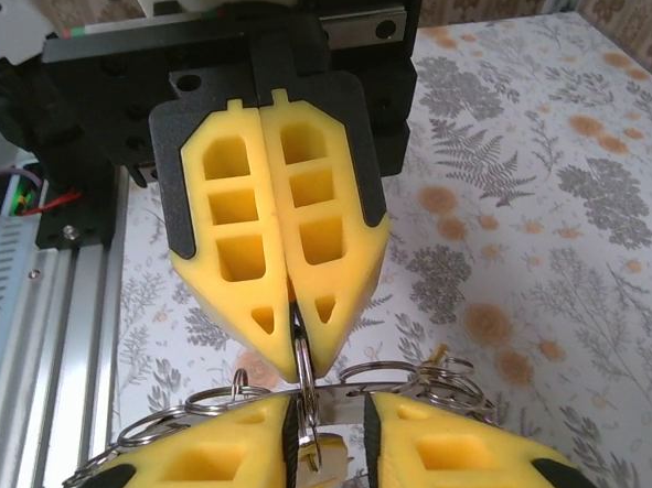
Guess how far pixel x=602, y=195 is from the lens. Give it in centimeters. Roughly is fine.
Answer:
roughly 46 centimeters
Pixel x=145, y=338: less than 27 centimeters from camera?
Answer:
no
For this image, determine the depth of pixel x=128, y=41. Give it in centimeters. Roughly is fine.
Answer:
roughly 11 centimeters
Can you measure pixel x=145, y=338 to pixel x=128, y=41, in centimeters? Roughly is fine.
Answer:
roughly 30 centimeters
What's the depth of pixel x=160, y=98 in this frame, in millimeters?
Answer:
roughly 121 millimeters
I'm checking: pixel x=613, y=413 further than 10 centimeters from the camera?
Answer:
yes
